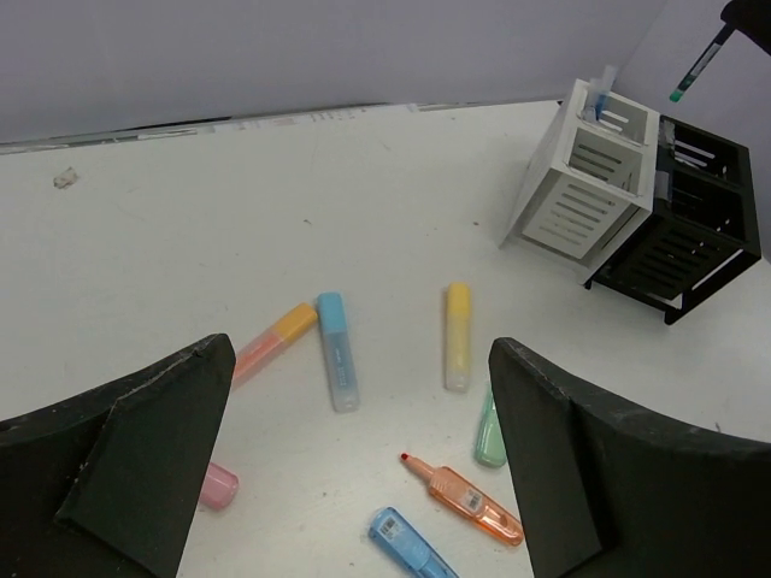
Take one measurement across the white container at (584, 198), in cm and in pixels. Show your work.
Real span ~ 20.6 cm
Edge pixels: (551, 255), (636, 104)
Span in pixels = sqrt((636 - 551)**2 + (255 - 104)**2) = 173 px
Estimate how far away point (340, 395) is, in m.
0.423
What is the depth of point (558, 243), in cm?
54.5
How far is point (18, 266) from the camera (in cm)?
44.6
